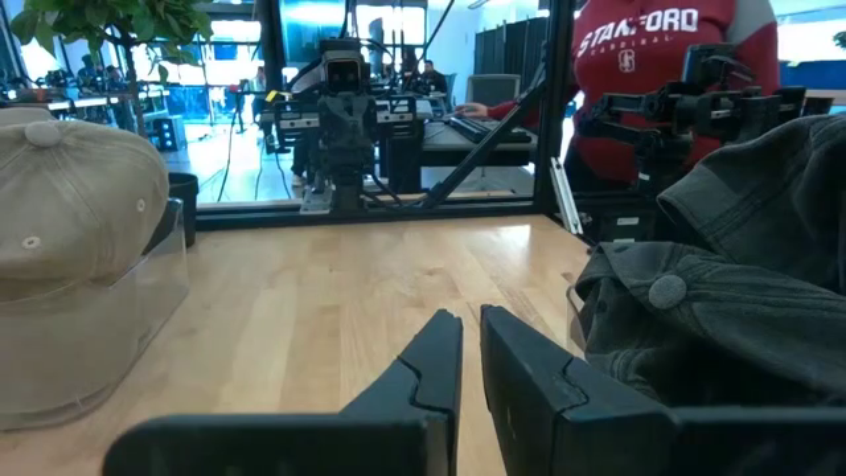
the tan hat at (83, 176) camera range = 28.8 cm.
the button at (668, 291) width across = 1.8 cm.
